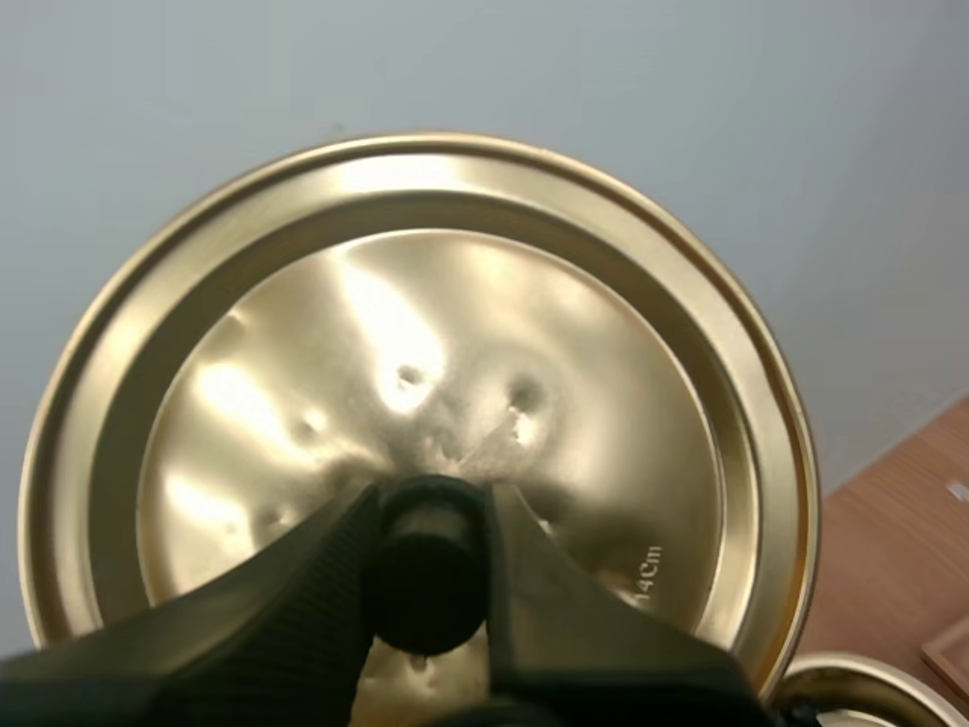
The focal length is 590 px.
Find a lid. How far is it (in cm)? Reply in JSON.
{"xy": [388, 309], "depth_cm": 13.3}
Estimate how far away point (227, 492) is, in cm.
13.3
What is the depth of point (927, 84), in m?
0.36
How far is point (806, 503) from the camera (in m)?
0.13
